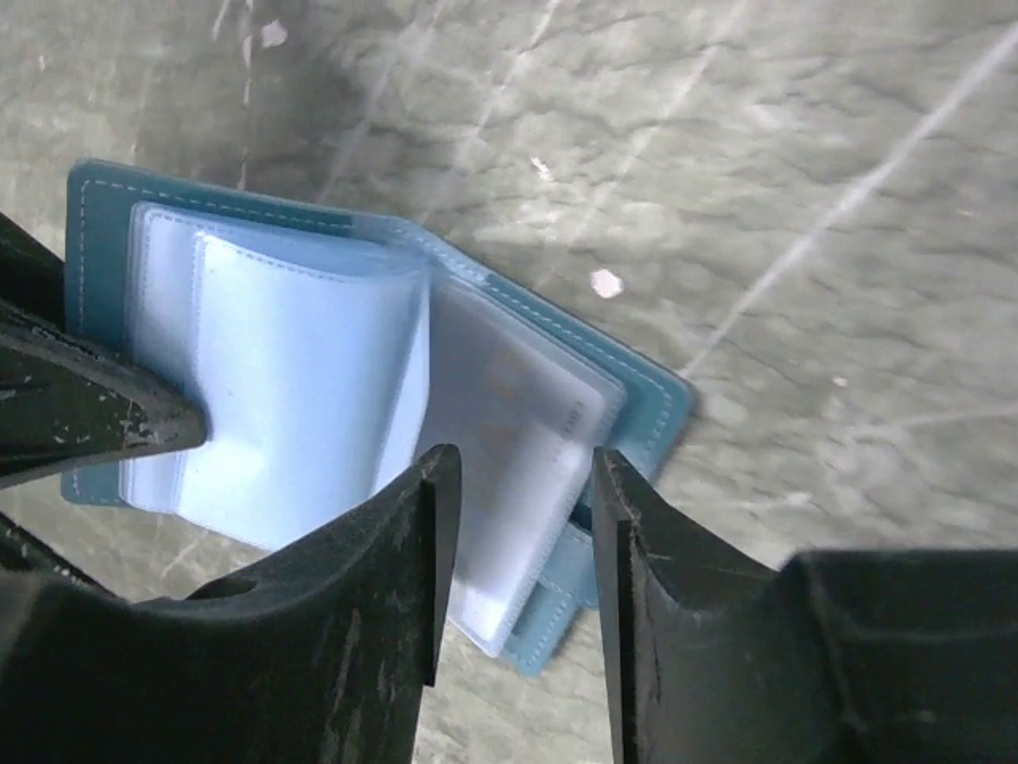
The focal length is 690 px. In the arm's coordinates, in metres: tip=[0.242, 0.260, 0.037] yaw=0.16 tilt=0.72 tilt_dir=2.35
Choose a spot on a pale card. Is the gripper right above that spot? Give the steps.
Pale card: pixel (520, 417)
Spot straight below the gripper: (572, 428)
Error right in the image ~ -0.015 m
Error up in the image ~ 0.001 m
Image right, in the arm's axes = (cos(yaw), sin(yaw)) = (cos(0.16), sin(0.16)) = (0.987, 0.159)
Image up, in the arm's axes = (-sin(yaw), cos(yaw)) = (-0.159, 0.987)
Move = error right * image right + error up * image up = -0.015 * (0.987, 0.159) + 0.001 * (-0.159, 0.987) = (-0.015, -0.001) m
Goal = tip + move = (0.242, 0.260) + (-0.015, -0.001) = (0.227, 0.259) m
Length of the move = sqrt((-0.015)**2 + (-0.001)**2) = 0.015 m
Lined up (within 0.02 m)? 0.015 < 0.02, so yes
